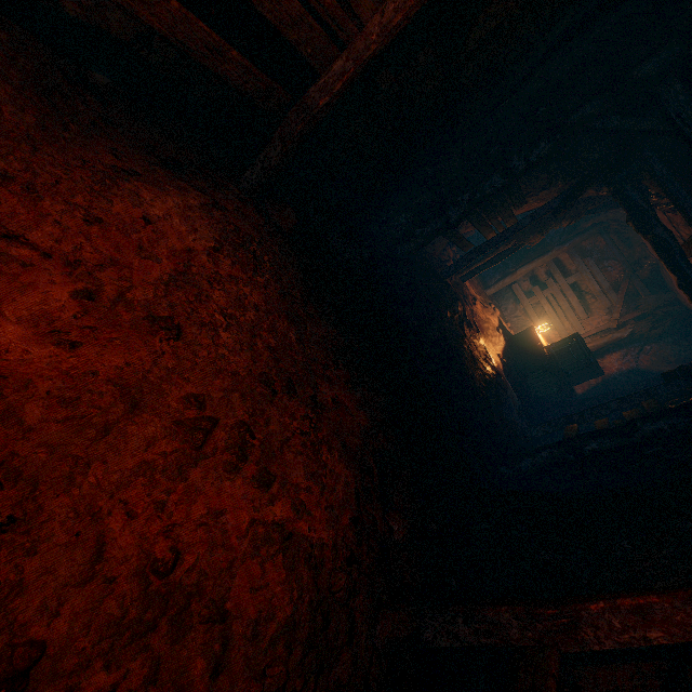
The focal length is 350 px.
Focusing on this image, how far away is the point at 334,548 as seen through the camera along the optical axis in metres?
2.39

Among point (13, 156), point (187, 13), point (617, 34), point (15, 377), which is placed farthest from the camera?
point (617, 34)

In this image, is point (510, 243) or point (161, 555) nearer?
point (161, 555)

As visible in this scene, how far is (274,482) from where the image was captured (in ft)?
7.37

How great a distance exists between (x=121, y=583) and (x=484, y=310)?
434 inches

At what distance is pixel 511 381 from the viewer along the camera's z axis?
9.55m

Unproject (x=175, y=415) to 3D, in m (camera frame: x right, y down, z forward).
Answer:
(-1.03, 0.42, 2.09)

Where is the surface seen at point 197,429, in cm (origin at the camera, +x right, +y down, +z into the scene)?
(-91, 52, 213)

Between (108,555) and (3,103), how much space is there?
270 centimetres

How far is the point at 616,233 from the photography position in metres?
11.4

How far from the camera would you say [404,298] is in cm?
603

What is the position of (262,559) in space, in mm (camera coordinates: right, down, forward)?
(-481, 1226, 1986)

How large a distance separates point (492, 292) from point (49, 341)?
45.3 feet

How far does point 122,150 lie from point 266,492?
2.87 meters

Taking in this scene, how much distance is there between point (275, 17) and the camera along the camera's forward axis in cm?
253

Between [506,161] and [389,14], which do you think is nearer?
[389,14]

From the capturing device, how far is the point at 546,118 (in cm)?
487

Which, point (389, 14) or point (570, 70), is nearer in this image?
point (389, 14)

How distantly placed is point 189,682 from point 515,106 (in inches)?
268

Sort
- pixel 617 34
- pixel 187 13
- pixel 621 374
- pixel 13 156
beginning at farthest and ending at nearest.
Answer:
1. pixel 621 374
2. pixel 617 34
3. pixel 187 13
4. pixel 13 156

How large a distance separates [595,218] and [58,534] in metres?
14.6

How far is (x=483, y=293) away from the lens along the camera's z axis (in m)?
13.1

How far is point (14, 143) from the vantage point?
209 cm
